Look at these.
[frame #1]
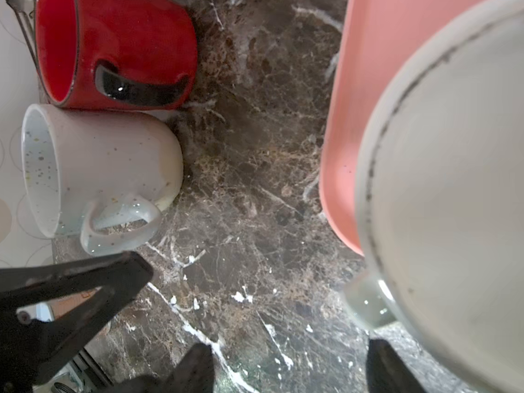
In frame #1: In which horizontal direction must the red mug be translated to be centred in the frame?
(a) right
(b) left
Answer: (a)
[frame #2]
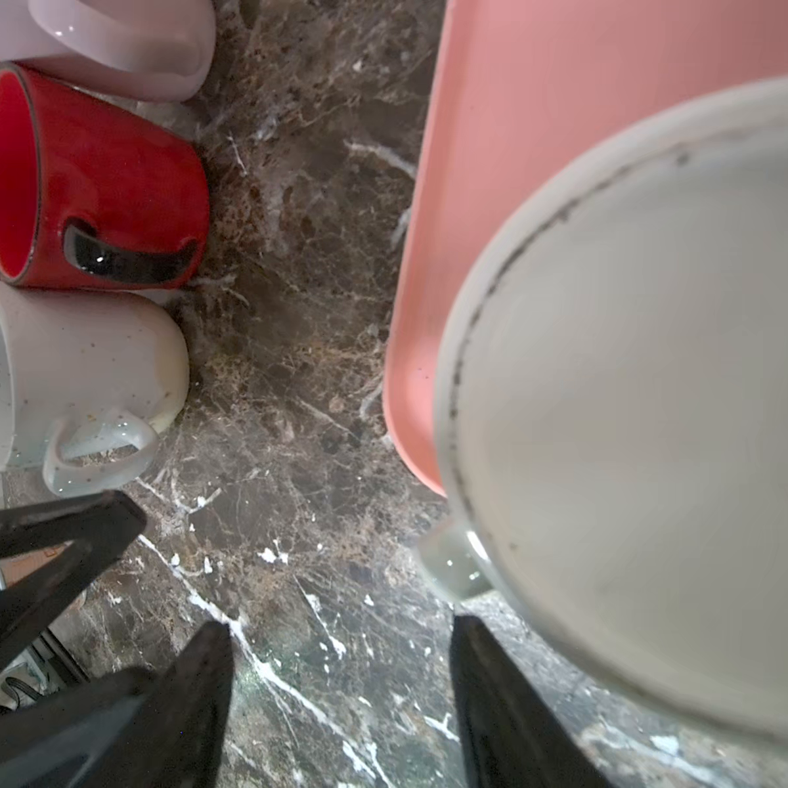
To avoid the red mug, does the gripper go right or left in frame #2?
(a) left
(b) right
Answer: (b)
